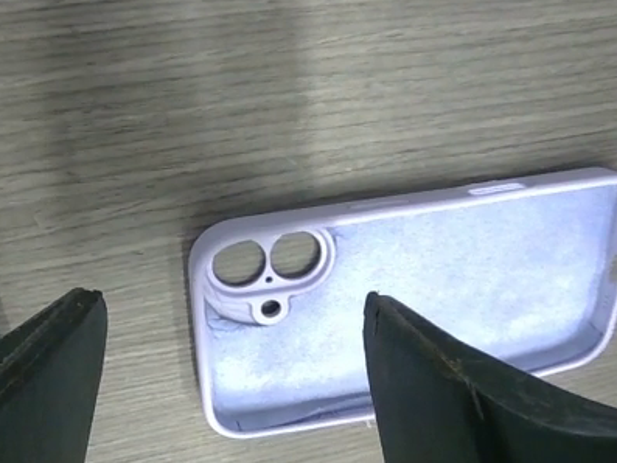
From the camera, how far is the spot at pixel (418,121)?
7.3 in

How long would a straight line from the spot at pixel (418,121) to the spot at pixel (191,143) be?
2.7 in

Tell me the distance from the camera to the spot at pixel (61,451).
4.2 in

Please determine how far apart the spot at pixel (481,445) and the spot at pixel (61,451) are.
2.9 in

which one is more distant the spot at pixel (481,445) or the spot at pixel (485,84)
the spot at pixel (485,84)

